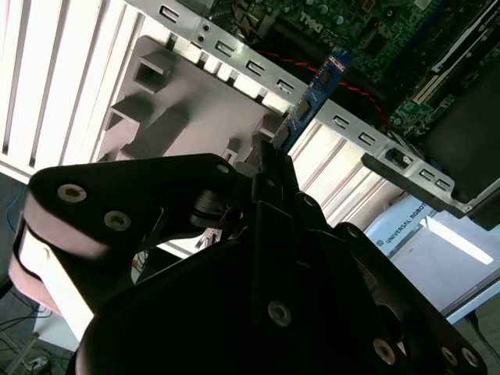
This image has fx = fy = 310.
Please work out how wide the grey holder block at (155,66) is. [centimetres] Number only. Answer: 3.7
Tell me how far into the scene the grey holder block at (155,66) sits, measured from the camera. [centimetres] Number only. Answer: 32.3
